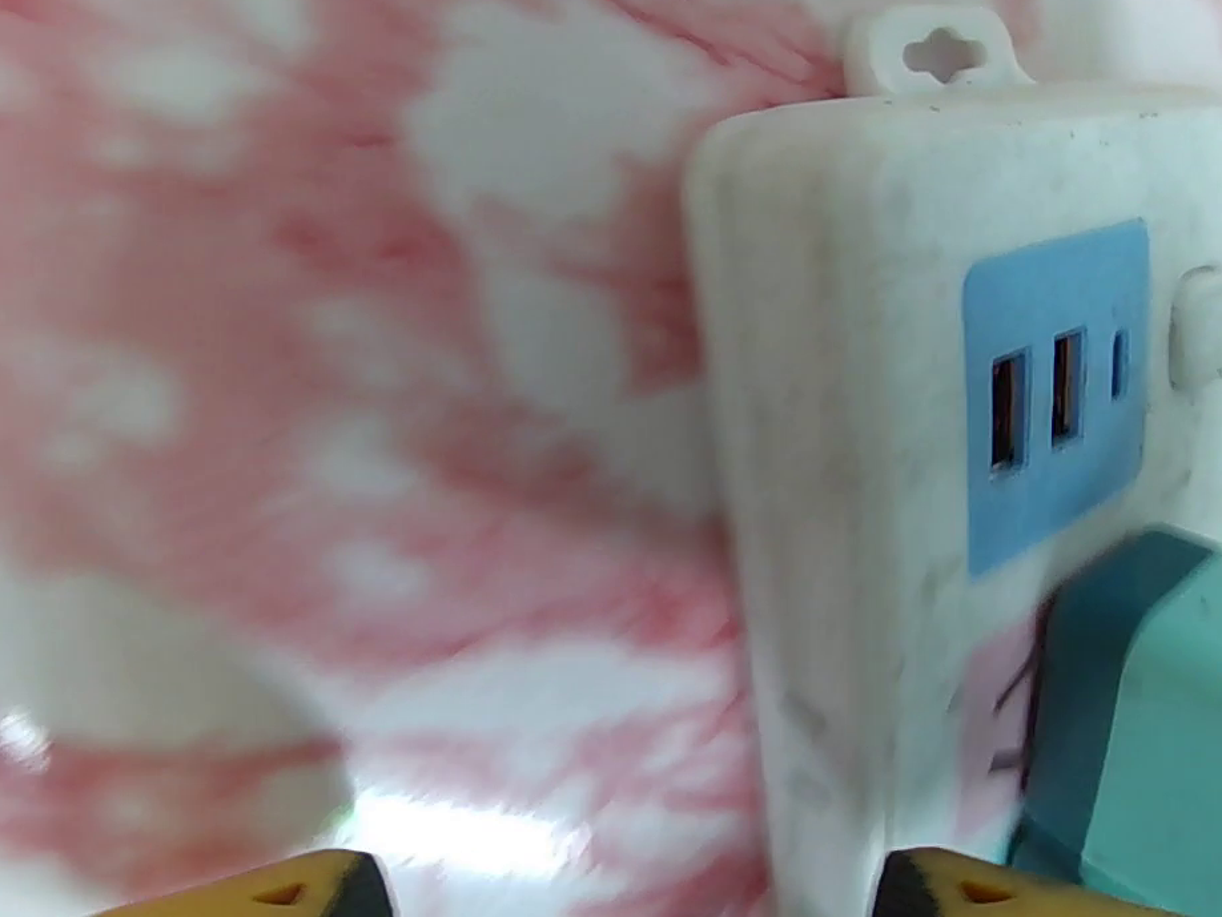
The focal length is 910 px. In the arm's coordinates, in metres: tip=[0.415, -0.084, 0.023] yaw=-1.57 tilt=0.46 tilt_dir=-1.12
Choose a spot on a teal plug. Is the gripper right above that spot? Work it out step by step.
Teal plug: pixel (1212, 723)
Where the gripper would land: (521, 784)
Offset right in the picture ≈ 0.051 m
Offset up in the picture ≈ 0.024 m
Picture right, in the arm's axes = (cos(yaw), sin(yaw)) = (cos(-1.57), sin(-1.57)) = (0.001, -1.000)
Picture up, in the arm's axes = (-sin(yaw), cos(yaw)) = (1.000, 0.001)
Move = offset right · picture right + offset up · picture up = 0.051 · (0.001, -1.000) + 0.024 · (1.000, 0.001) = (0.024, -0.051) m
Target = tip + move = (0.415, -0.084) + (0.024, -0.051) = (0.439, -0.135) m
Length of the move = √(0.024² + (-0.051)²) = 0.056 m
Lined up (within 0.02 m)? 0.056 ≥ 0.02, so no
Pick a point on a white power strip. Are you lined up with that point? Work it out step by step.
White power strip: pixel (836, 326)
Where the gripper would land: (521, 784)
Offset right in the picture ≈ 0.019 m
Offset up in the picture ≈ 0.059 m
Picture right, in the arm's axes = (cos(yaw), sin(yaw)) = (cos(-1.57), sin(-1.57)) = (0.001, -1.000)
Picture up, in the arm's axes = (-sin(yaw), cos(yaw)) = (1.000, 0.001)
Move = offset right · picture right + offset up · picture up = 0.019 · (0.001, -1.000) + 0.059 · (1.000, 0.001) = (0.059, -0.019) m
Target = tip + move = (0.415, -0.084) + (0.059, -0.019) = (0.474, -0.103) m
Length of the move = √(0.059² + (-0.019)²) = 0.062 m
Lined up (within 0.02 m)? 0.062 ≥ 0.02, so no
